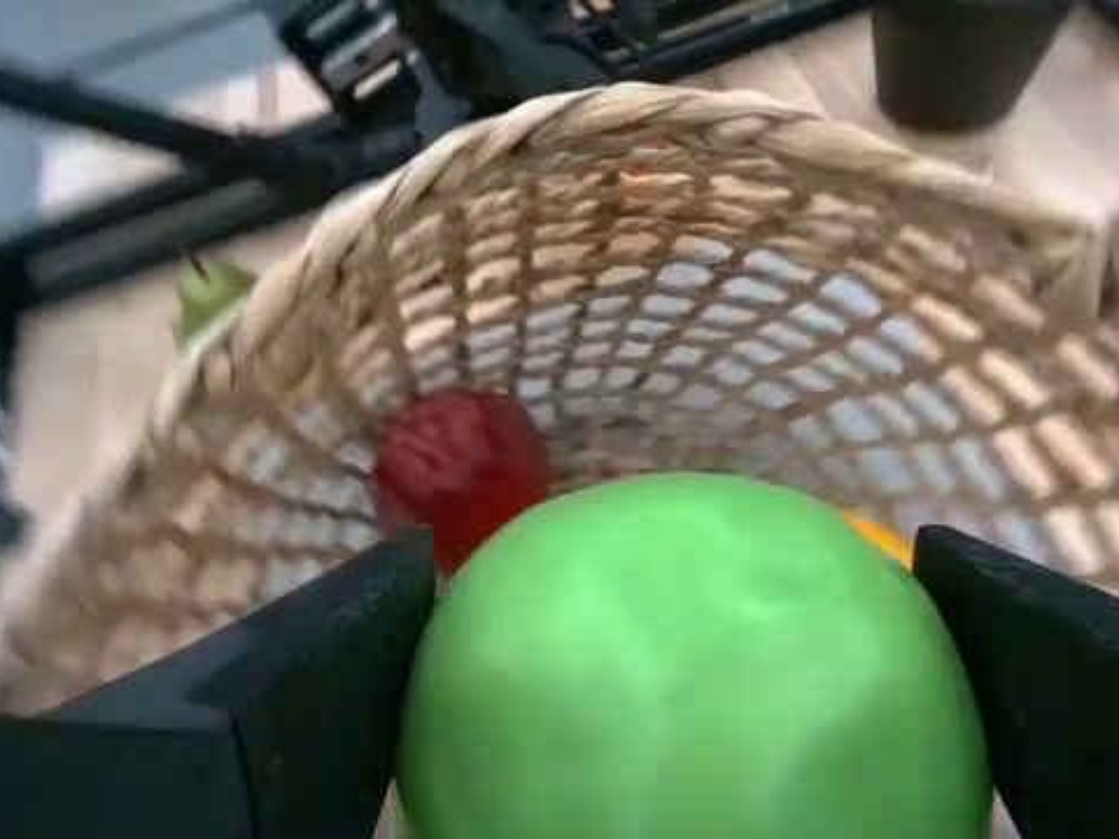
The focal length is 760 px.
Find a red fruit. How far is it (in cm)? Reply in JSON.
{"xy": [462, 474], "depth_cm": 28.8}
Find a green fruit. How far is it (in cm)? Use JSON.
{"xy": [691, 684], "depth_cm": 7.3}
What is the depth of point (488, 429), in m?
0.297
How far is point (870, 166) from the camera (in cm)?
15.2
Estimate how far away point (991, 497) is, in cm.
26.9
